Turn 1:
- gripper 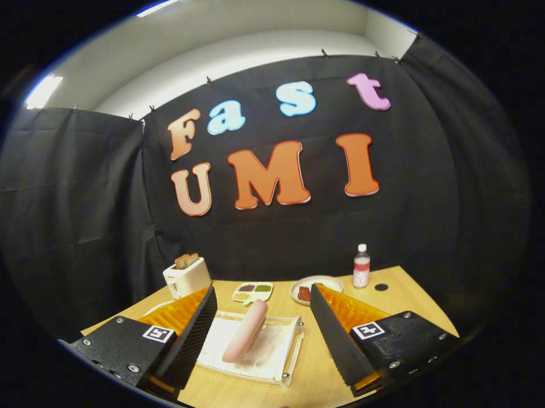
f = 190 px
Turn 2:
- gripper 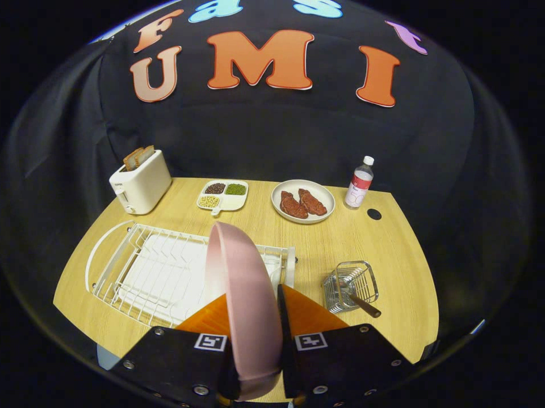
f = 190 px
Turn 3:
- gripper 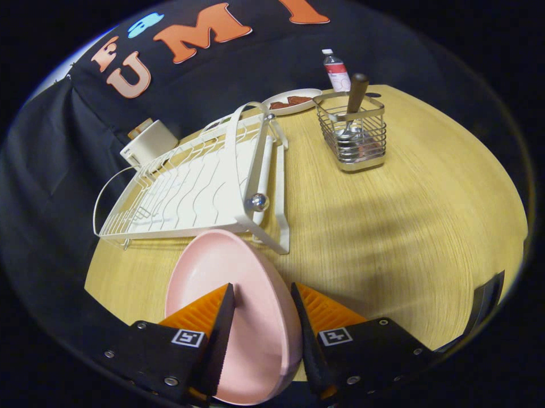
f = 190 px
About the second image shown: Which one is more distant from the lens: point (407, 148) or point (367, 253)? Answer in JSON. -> {"result": "point (407, 148)"}
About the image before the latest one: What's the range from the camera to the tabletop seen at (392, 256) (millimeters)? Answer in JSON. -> {"result_mm": 397}
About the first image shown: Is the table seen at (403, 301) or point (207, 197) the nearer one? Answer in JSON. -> {"result": "table seen at (403, 301)"}
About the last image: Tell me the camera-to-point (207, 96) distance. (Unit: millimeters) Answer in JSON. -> {"result_mm": 585}
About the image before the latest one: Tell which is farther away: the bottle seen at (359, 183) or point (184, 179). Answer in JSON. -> {"result": "point (184, 179)"}
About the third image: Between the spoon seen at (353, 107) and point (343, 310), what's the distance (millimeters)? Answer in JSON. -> {"result_mm": 194}
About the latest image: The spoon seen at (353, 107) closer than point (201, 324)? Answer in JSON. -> {"result": false}
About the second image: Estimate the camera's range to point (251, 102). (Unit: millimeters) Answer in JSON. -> {"result_mm": 508}
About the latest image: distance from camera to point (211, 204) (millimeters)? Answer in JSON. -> {"result_mm": 280}
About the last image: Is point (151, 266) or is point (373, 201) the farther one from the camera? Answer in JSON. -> {"result": "point (151, 266)"}
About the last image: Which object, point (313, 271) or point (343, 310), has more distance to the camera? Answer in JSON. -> {"result": "point (313, 271)"}
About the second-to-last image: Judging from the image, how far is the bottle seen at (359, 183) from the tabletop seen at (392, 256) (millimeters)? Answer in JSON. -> {"result_mm": 243}
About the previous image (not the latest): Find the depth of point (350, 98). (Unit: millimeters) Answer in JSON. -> {"result_mm": 453}
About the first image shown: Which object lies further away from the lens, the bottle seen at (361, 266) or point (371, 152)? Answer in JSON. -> {"result": "point (371, 152)"}
